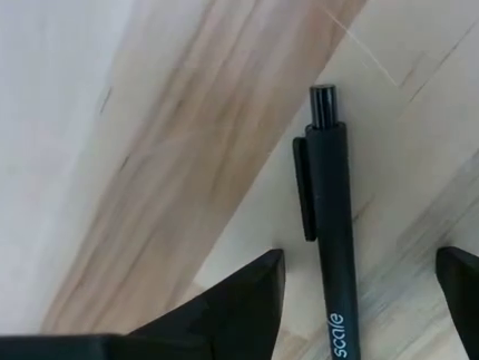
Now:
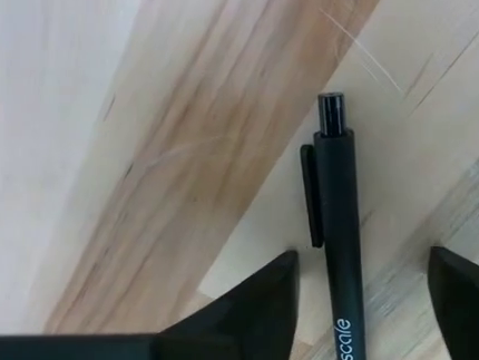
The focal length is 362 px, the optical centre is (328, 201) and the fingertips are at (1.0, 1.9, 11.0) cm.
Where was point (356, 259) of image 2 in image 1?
[350, 254]
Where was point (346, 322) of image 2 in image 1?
[340, 317]
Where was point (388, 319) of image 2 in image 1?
[383, 314]
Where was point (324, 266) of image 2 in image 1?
[318, 260]
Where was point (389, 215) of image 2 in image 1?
[384, 209]
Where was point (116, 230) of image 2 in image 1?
[114, 218]
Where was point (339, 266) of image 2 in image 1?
[332, 261]
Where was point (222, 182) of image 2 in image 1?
[217, 172]
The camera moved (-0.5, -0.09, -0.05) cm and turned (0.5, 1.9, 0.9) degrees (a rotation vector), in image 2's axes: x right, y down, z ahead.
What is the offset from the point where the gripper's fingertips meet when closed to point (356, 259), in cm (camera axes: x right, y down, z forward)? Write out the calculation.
Same point in image 1: (350, 254)
Lens distortion: small
Without the rotation = (350, 254) rotated by (-0.5, -1.9, -0.9) degrees = (339, 257)
Parallax in x = 339 - 356 = -17 px
Pixels from centre = 339 - 328 = 11 px
Depth = (focal length · move right - pixels from centre · move ahead) / parallax = (362 · (-0.5) - 11 · (-0.05)) / (-17) = (-181 - (-0.55)) / (-17) = -180.45 / (-17) = 10.6 cm
Right of the camera = (x - centre x) · depth / focal length = (356 - 328) · 10.6 / 362 = 0.8 cm
Down from the camera = (y - centre y) · depth / focal length = (259 - 201) · 10.6 / 362 = 1.7 cm
Offset = (right, down, depth) - fingertips = (0.8, 1.7, 10.6) - (1.0, 1.9, 11.0) = (-0.2, -0.2, -0.4) cm
Is that point where the fingertips would close? yes
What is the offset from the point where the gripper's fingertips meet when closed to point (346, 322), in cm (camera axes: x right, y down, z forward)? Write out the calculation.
Same point in image 1: (340, 317)
Lens distortion: small
Without the rotation = (340, 317) rotated by (-0.5, -1.9, -0.9) degrees = (330, 320)
Parallax in x = 330 - 346 = -16 px
Pixels from centre = 330 - 328 = 2 px
Depth = (focal length · move right - pixels from centre · move ahead) / parallax = (362 · (-0.5) - 2 · (-0.05)) / (-16) = (-181 - (-0.1)) / (-16) = -180.9 / (-16) = 11.3 cm
Right of the camera = (x - centre x) · depth / focal length = (346 - 328) · 11.3 / 362 = 0.6 cm
Down from the camera = (y - centre y) · depth / focal length = (322 - 201) · 11.3 / 362 = 3.8 cm
Offset = (right, down, depth) - fingertips = (0.6, 3.8, 11.3) - (1.0, 1.9, 11.0) = (-0.4, 1.9, 0.3) cm
Is that point where the fingertips would close? no
